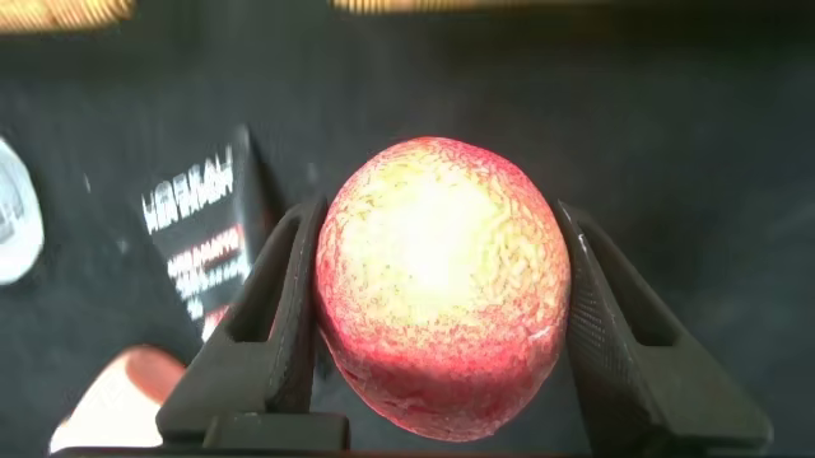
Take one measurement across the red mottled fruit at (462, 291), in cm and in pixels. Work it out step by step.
Real size: about 6.2 cm
Edge pixels: (316, 273), (567, 304)
Size in pixels = sqrt((567 - 316)^2 + (304 - 273)^2) = 253 px
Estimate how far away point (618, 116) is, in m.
0.17
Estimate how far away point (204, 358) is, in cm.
8.1
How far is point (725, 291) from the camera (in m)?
0.20
